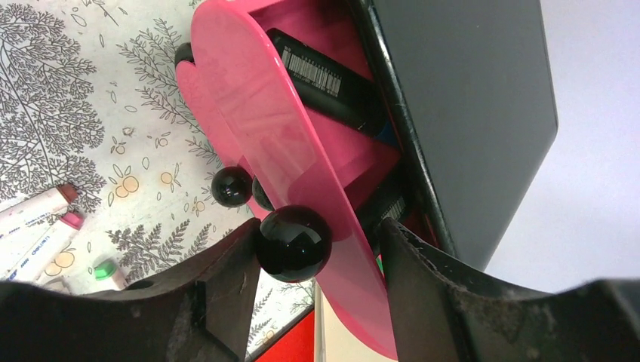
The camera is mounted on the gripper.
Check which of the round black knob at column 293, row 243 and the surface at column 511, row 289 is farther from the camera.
The round black knob at column 293, row 243 sits farther back.
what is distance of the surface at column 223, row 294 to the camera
Approximately 9 cm.
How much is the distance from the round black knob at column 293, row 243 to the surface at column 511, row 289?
8 cm or so.
